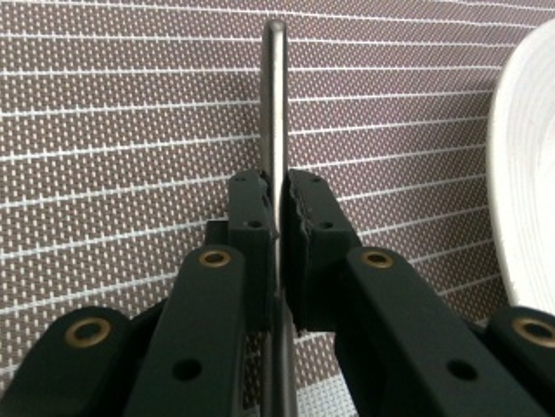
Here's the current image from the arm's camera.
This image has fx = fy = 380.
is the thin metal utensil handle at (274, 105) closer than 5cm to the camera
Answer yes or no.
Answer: No.
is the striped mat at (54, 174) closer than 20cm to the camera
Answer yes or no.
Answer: Yes.
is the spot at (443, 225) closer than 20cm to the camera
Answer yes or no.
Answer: Yes.
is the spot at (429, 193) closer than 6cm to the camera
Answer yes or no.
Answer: No.
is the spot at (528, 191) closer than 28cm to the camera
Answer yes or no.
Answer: Yes.
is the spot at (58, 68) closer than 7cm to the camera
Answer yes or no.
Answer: No.
